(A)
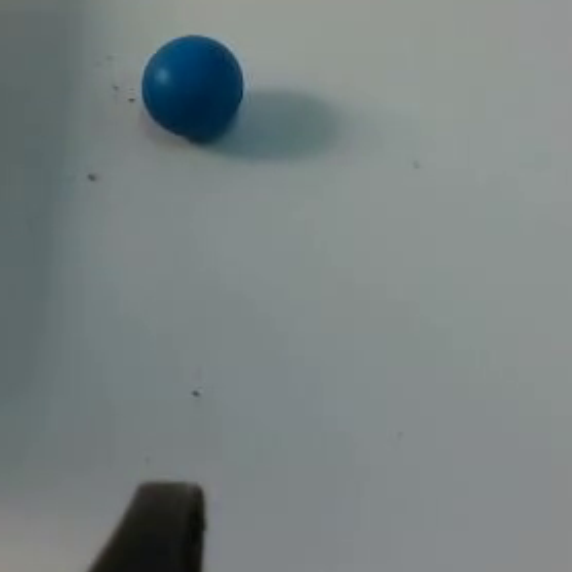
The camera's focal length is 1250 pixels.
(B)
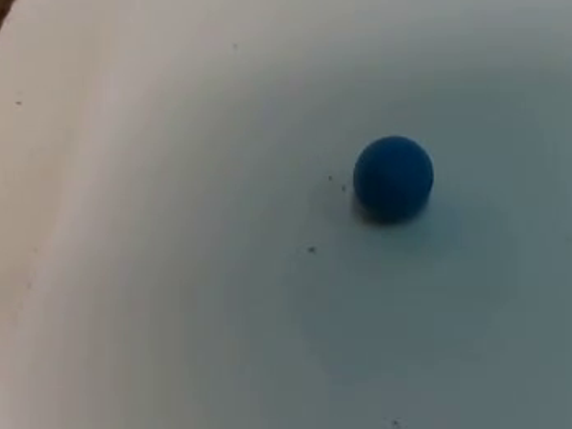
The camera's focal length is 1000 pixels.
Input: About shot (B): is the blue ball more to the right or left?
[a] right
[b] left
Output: [a]
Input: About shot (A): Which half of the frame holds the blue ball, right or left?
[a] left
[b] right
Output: [a]
